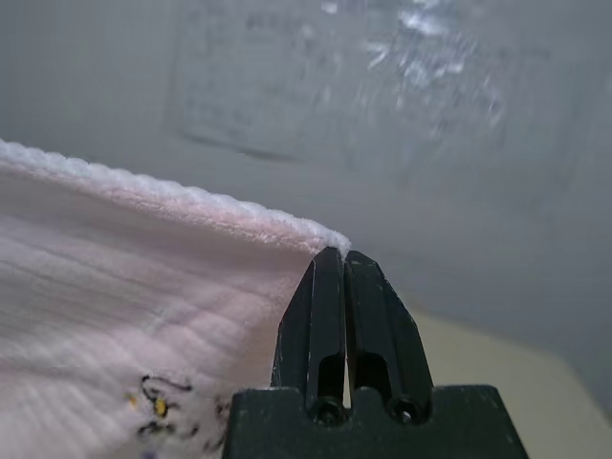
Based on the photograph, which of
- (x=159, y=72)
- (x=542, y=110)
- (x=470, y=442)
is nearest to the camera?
(x=470, y=442)

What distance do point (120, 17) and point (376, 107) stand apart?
1060 millimetres

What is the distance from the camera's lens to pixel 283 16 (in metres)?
1.279

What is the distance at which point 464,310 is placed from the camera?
1.306m

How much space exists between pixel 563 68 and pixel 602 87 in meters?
0.120

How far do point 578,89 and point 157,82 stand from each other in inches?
56.33

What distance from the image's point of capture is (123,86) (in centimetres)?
151.0

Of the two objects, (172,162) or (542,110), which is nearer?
(542,110)

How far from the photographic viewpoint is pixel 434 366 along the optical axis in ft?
2.373

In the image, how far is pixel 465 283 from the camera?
1287 millimetres

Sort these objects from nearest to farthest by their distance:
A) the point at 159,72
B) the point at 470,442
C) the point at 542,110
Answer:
the point at 470,442 → the point at 542,110 → the point at 159,72

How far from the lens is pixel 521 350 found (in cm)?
87.8

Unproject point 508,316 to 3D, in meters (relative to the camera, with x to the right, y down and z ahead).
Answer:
(0.705, 0.291, 1.269)

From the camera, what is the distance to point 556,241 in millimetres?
1184

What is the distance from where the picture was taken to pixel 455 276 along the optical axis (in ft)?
4.236

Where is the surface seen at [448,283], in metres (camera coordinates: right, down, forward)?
(0.512, 0.185, 1.303)

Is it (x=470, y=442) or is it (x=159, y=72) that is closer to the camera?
(x=470, y=442)

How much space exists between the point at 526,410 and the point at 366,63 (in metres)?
1.055

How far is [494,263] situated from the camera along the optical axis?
124.6cm

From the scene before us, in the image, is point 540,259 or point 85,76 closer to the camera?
point 540,259

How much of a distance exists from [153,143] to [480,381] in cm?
139.5

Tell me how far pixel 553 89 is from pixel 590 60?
0.369ft

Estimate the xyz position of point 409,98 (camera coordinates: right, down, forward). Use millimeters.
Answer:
(354, -429, 1216)
